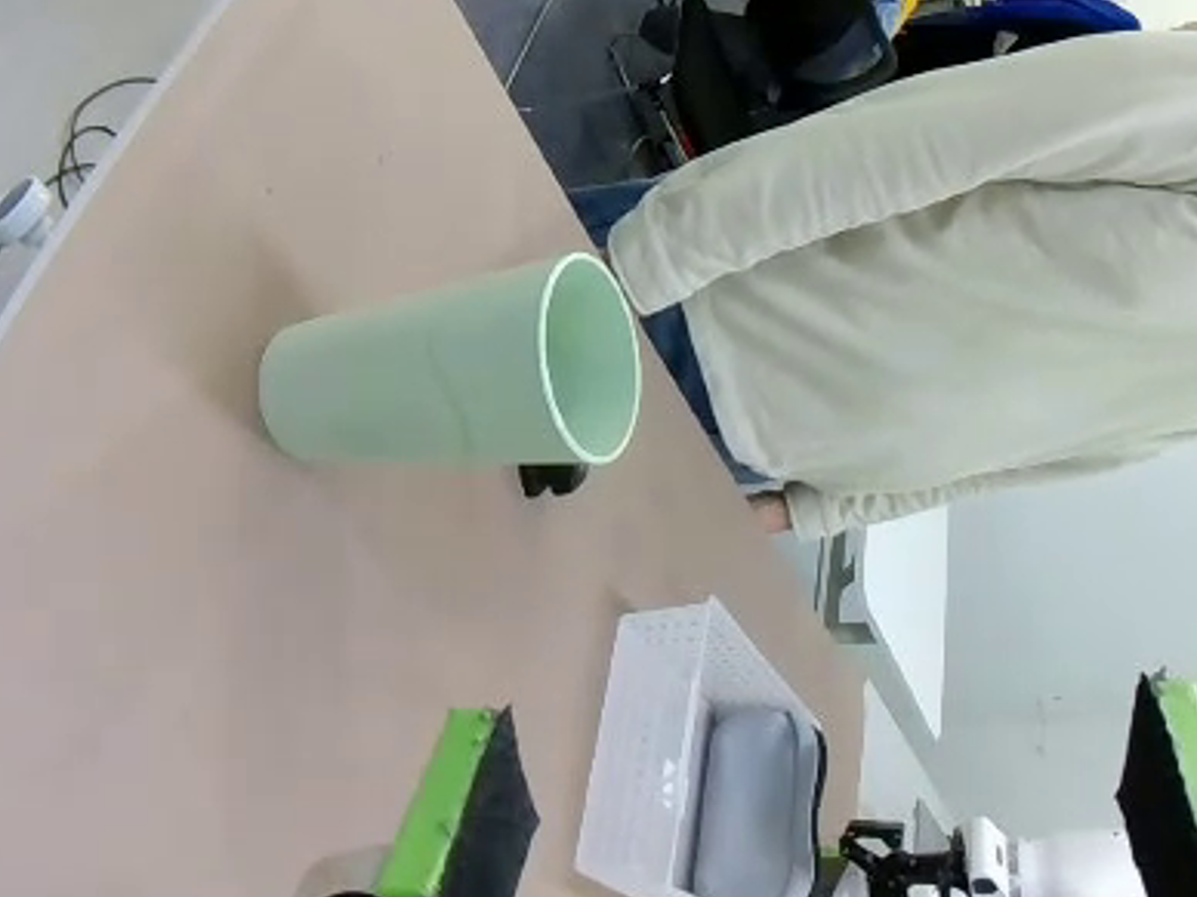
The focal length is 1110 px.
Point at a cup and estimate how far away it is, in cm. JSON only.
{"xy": [488, 371], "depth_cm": 42.3}
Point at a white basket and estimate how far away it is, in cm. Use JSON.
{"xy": [683, 664], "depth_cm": 76.5}
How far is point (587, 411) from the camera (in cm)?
49.2
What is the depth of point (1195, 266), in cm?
88.1
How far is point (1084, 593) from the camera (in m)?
3.214
